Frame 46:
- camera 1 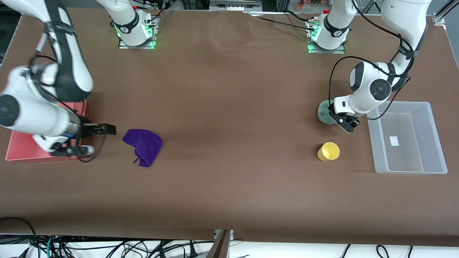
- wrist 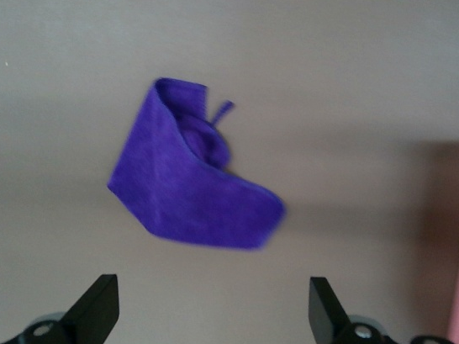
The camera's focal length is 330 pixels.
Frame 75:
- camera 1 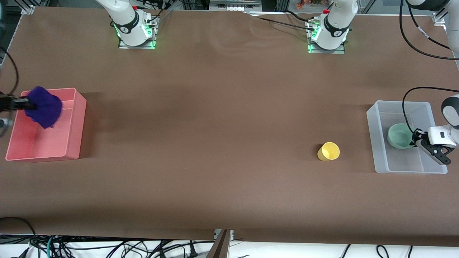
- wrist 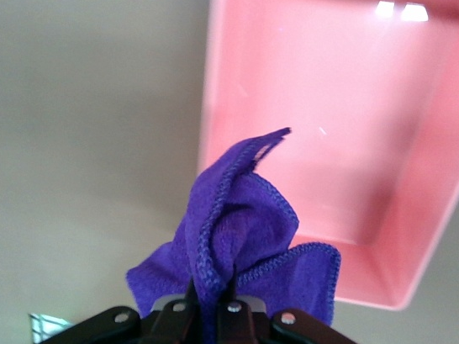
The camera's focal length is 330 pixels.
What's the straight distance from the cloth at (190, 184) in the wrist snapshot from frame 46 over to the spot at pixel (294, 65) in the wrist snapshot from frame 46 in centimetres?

15.2 cm

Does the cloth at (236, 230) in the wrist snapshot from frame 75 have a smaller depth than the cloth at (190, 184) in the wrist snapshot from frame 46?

yes

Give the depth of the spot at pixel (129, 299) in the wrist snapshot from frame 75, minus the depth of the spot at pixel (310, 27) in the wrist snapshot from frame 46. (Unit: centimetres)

26.3 cm

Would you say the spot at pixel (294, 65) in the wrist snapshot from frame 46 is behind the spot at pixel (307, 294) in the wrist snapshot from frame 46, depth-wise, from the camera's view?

no

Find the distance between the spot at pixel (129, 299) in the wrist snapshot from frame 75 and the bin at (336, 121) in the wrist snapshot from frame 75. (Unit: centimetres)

44.5 cm

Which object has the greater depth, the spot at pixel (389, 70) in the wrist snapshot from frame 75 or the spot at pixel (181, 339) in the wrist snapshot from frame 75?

the spot at pixel (389, 70) in the wrist snapshot from frame 75

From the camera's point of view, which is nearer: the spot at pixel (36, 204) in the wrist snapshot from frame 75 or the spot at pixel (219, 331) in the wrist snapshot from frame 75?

the spot at pixel (219, 331) in the wrist snapshot from frame 75

